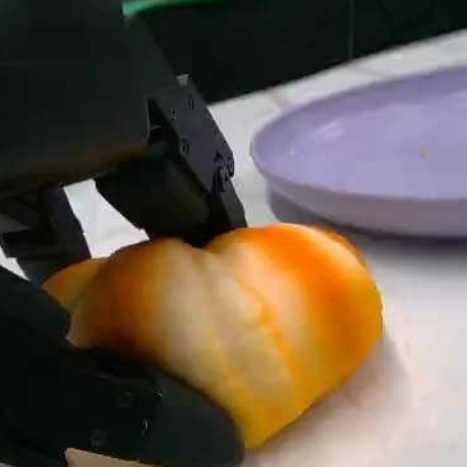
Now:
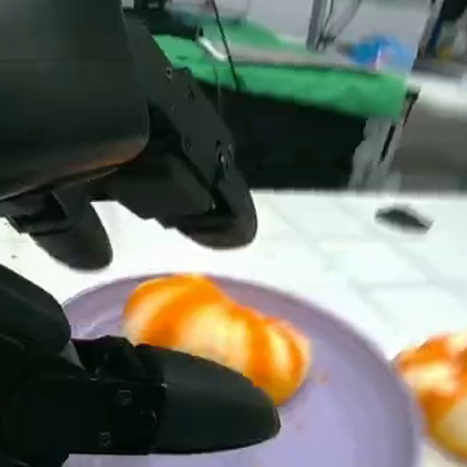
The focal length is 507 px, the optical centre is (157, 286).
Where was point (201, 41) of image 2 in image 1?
out of view
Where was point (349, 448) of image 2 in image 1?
out of view
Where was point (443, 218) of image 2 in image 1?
out of view
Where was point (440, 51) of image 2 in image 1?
out of view
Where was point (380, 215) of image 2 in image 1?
out of view
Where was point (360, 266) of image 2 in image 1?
out of view
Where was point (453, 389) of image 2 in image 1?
out of view
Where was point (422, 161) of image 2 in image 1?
out of view
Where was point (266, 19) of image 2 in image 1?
out of view
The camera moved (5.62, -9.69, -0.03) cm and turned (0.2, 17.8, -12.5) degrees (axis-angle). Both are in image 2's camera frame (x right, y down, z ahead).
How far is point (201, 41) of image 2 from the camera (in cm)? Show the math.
Same point in image 1: out of view, so can't triangulate
Depth ≈ 100.4 cm
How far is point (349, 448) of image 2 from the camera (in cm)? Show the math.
Same point in image 1: out of view, so can't triangulate
Depth ≈ 25.1 cm
